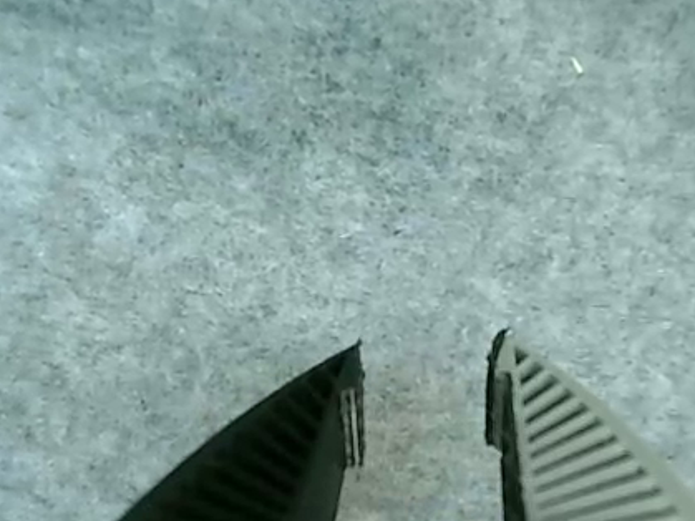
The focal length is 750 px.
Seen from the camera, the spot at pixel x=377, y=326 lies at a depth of 15.2 cm.
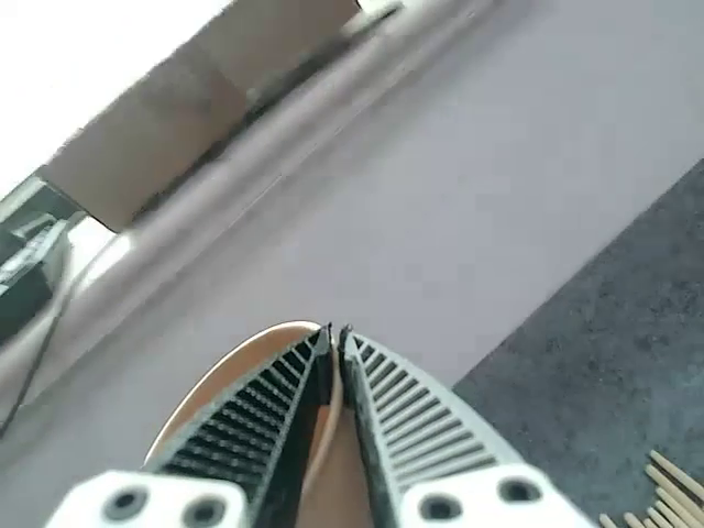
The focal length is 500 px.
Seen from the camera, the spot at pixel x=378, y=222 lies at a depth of 34.2 cm.
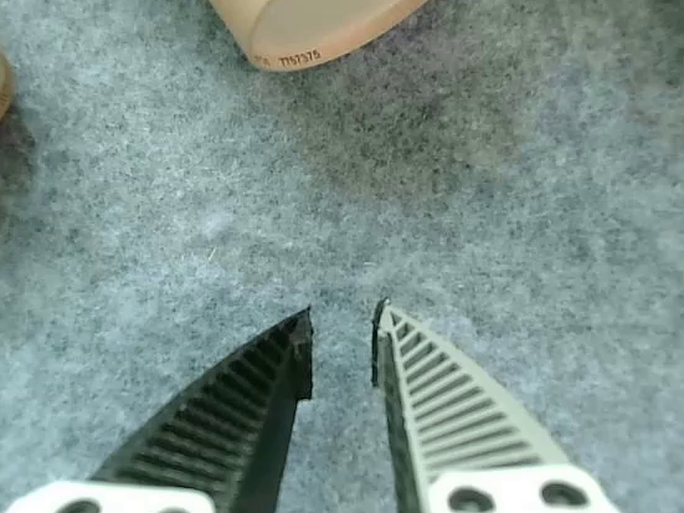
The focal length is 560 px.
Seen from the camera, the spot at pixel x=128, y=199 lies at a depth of 13.8 cm.
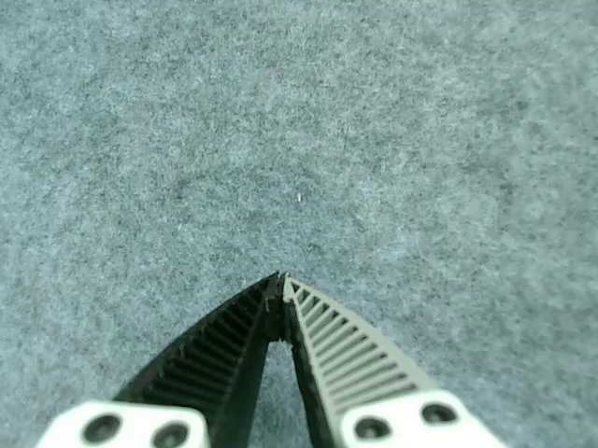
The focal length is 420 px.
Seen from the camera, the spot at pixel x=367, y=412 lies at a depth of 7.3 cm.
